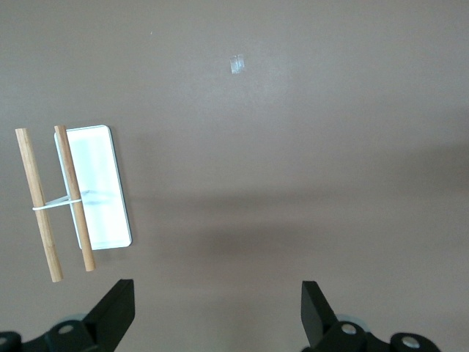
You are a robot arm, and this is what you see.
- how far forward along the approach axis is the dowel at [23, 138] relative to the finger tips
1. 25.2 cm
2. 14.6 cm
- 1
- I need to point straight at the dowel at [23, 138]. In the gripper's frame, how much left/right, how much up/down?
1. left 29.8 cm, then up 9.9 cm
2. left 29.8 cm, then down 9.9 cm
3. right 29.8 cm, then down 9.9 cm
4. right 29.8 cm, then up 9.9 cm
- 1
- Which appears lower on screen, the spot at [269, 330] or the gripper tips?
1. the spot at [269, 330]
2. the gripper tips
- 1
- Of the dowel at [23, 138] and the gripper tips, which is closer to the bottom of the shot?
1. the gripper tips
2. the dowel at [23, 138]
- 1
